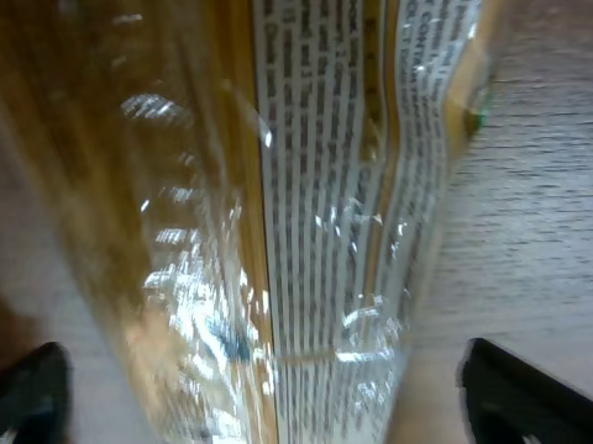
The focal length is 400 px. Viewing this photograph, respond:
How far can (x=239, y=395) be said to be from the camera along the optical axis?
15.9 centimetres

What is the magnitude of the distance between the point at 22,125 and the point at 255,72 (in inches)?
2.08

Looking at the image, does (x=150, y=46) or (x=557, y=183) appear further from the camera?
(x=557, y=183)

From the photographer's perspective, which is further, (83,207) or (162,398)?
(162,398)

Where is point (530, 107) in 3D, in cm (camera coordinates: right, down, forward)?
(5.2, -2.6, 9.0)

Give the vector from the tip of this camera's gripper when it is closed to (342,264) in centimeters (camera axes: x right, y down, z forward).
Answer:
(1.7, -2.2, 2.1)

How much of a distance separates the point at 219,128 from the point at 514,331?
0.408 ft

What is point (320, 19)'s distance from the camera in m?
0.08

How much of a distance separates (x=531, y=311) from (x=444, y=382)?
1.89 inches

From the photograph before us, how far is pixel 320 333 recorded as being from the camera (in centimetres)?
13.7

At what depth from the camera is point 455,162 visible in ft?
0.32

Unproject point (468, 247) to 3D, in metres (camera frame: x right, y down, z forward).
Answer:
(0.049, 0.007, 0.116)

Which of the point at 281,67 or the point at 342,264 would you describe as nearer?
the point at 281,67

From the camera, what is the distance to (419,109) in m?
0.09

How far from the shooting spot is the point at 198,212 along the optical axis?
102 millimetres

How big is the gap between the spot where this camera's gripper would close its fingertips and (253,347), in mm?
46

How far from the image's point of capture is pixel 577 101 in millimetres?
90

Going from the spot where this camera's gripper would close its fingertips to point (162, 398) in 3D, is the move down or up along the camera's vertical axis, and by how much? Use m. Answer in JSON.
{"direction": "down", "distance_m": 0.037}

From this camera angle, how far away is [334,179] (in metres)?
0.10

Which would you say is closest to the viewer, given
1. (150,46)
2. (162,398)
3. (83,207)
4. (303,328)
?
(150,46)

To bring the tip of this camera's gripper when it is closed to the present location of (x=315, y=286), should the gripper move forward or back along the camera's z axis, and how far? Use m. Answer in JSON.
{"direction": "forward", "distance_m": 0.027}

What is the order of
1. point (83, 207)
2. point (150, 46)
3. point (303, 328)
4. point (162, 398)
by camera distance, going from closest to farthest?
point (150, 46) → point (83, 207) → point (303, 328) → point (162, 398)

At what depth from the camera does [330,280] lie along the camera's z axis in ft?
0.40

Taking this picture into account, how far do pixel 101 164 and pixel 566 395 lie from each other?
0.11 metres

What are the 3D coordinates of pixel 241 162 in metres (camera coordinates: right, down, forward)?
(-0.013, -0.014, 0.094)

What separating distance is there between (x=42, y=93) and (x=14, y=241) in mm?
46

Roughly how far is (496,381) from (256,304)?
0.07 metres
